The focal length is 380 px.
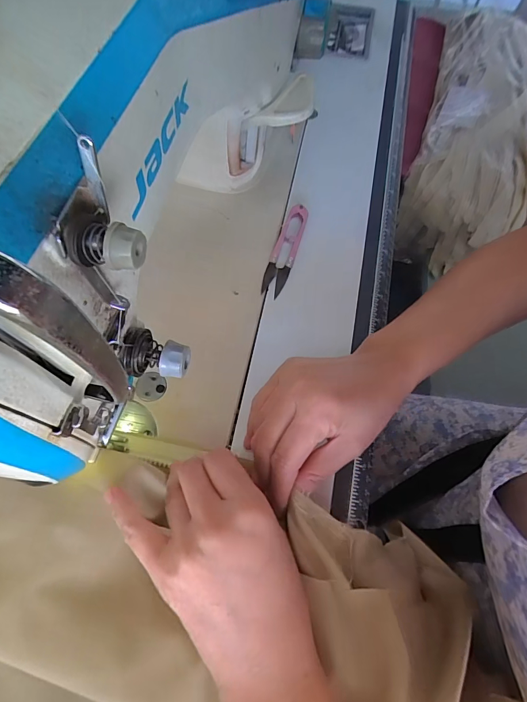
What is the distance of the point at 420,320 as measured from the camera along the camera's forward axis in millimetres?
292

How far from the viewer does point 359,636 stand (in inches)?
8.70

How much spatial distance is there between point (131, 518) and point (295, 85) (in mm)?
337

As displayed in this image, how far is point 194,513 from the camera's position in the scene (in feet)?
0.673

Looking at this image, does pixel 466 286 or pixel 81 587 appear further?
pixel 466 286

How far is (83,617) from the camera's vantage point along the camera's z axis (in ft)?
0.667

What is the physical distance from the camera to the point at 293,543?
0.766 ft

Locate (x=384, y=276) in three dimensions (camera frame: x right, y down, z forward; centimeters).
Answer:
(11.5, -7.1, 36.2)

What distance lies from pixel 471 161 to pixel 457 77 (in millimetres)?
196

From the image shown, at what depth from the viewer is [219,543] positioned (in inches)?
7.46

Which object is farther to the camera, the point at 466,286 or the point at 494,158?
the point at 494,158

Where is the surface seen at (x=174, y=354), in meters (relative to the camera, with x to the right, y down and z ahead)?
(-0.043, 0.002, 0.183)

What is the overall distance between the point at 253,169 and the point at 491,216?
45.1cm

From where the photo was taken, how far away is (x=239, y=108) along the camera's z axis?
0.287m

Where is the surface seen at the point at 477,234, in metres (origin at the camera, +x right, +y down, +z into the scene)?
(0.345, -0.188, 0.618)

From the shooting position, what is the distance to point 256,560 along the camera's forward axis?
0.614ft

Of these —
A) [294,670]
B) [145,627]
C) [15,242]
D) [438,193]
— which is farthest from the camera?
[438,193]

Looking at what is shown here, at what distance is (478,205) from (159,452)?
62.2 centimetres

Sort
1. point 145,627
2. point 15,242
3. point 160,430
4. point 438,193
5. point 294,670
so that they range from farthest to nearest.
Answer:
point 438,193
point 160,430
point 145,627
point 294,670
point 15,242

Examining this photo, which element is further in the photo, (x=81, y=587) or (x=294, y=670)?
(x=81, y=587)

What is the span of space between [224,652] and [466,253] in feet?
2.146

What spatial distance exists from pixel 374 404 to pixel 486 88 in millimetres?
719

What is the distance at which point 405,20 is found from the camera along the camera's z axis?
477 millimetres
